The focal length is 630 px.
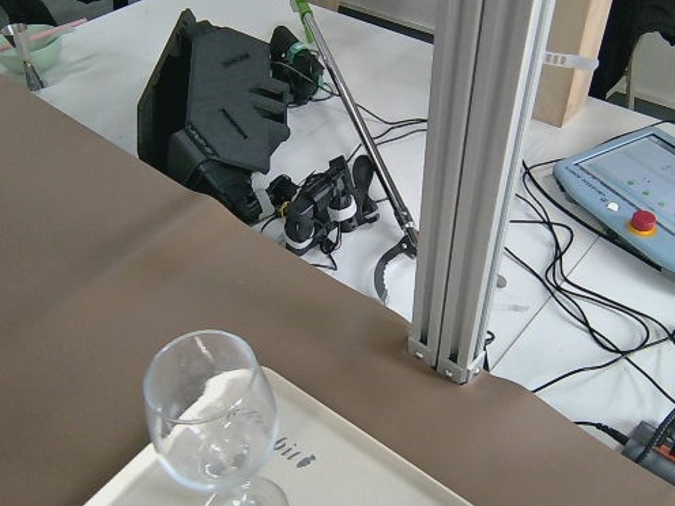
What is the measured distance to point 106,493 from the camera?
0.514m

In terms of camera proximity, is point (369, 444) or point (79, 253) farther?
point (79, 253)

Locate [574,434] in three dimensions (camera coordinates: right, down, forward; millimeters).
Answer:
(203, 155, 537)

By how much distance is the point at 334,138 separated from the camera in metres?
1.064

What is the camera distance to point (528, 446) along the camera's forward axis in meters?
0.531

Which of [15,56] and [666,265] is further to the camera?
[15,56]

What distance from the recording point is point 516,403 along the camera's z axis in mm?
559

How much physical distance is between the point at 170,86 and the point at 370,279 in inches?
16.31

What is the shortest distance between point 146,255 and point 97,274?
0.056m

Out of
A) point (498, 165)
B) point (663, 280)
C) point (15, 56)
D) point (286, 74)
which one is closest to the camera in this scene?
point (498, 165)

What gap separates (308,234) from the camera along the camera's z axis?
0.805 metres

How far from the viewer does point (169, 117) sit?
0.899m

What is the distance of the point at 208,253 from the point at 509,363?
36.7cm

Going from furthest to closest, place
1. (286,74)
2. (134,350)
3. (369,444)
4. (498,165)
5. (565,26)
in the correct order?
(286,74)
(565,26)
(134,350)
(369,444)
(498,165)

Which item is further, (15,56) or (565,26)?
(15,56)

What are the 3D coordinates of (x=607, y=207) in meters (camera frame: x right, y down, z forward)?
(0.374, -0.063, 0.864)

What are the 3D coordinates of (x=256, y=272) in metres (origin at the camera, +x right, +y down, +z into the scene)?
(-0.089, 0.022, 0.693)

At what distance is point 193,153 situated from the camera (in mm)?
824

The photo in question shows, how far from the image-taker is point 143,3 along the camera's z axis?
1484 mm

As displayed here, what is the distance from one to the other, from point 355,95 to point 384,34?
0.262 metres

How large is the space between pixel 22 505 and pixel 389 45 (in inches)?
42.47

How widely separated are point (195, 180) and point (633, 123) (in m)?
0.743

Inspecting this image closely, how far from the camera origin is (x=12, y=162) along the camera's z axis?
33.81 inches
